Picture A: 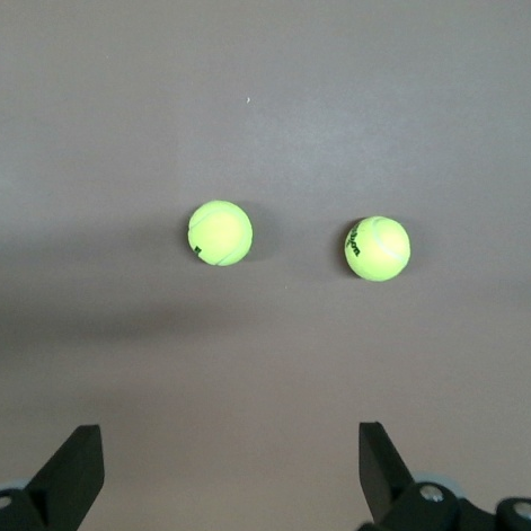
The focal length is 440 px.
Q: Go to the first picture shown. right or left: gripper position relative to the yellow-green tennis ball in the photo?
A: Left.
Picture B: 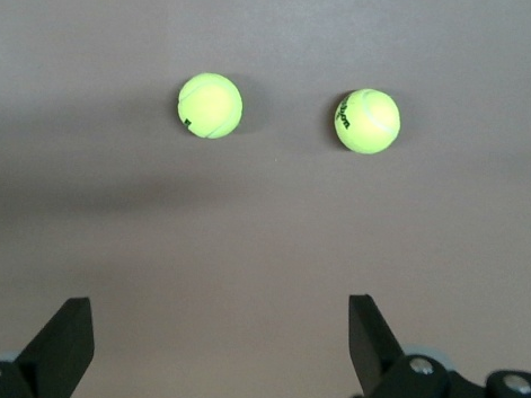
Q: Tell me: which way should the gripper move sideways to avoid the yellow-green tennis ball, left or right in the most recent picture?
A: Left.
